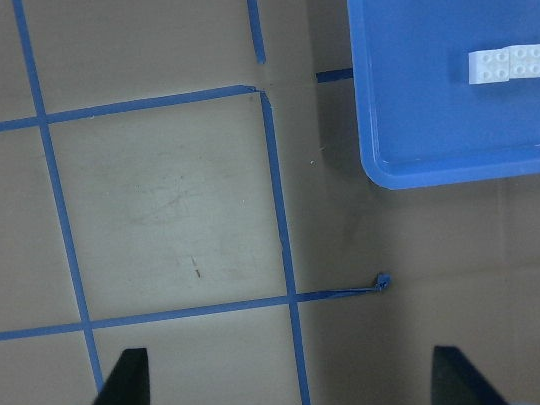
Current distance from fingertips to the blue tray at (428,4)? (in cm) A rough figure will do. Digits only.

42

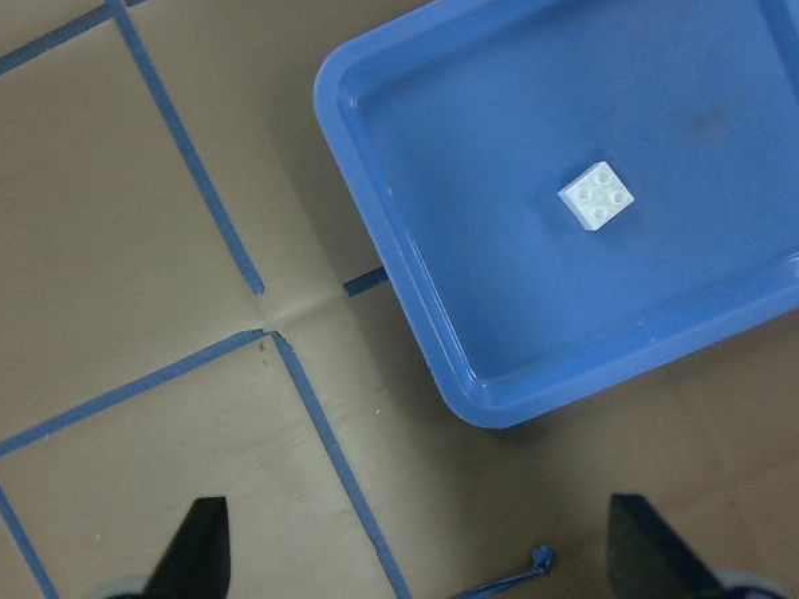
Current distance from fingertips to the blue tray at (652,66)? (in cm) A rough figure will do. Digits only.

37

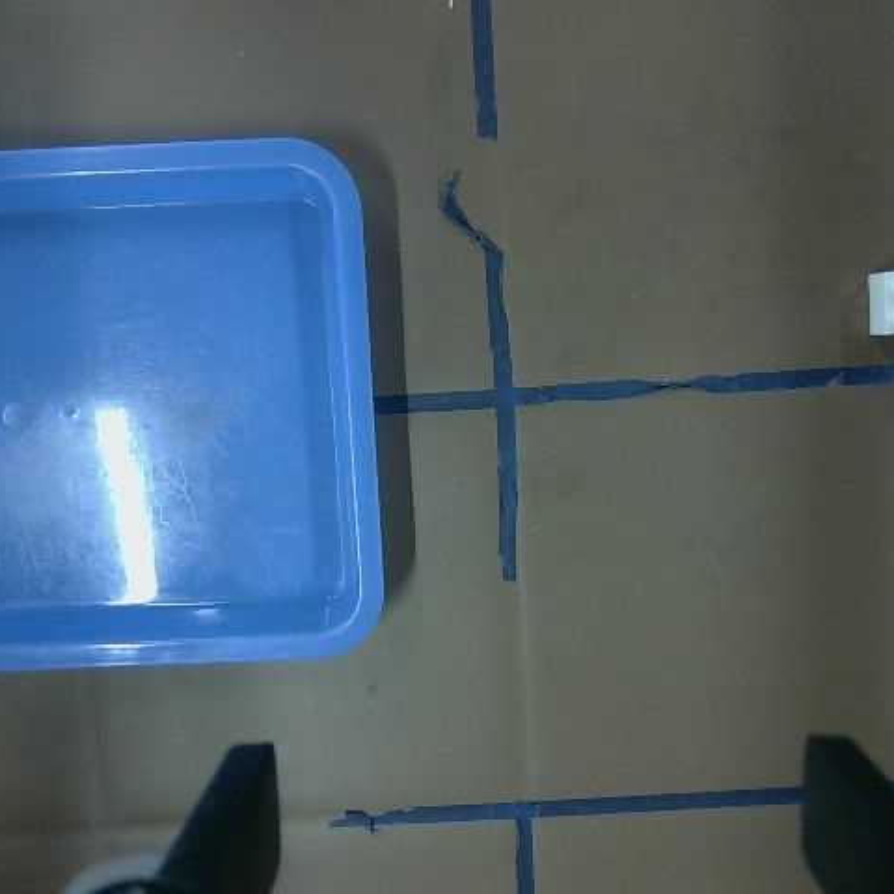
Current distance from fingertips to the blue tray at (125,447)? (in cm) A rough figure will do. Digits only.

37

